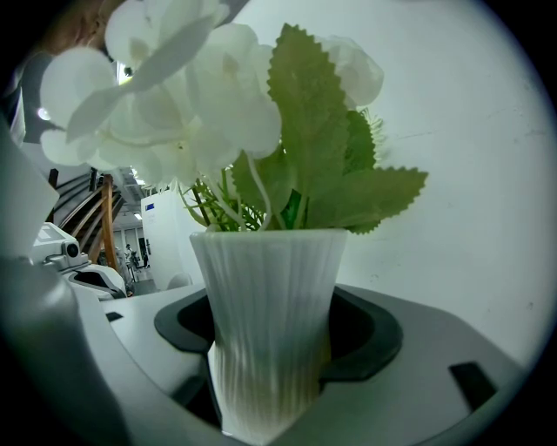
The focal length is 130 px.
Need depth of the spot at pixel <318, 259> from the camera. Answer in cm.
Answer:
~6.8cm
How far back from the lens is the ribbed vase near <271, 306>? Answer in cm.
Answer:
~6.8cm
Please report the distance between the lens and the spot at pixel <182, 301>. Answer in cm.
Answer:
~6.5cm
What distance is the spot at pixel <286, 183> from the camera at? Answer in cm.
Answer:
~8.2cm
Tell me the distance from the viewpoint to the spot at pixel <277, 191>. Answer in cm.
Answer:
~8.4cm
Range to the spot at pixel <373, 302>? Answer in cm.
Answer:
~6.7cm
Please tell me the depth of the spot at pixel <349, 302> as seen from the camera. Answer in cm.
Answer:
~7.2cm
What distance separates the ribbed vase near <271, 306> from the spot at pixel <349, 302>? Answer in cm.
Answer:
~5.1cm
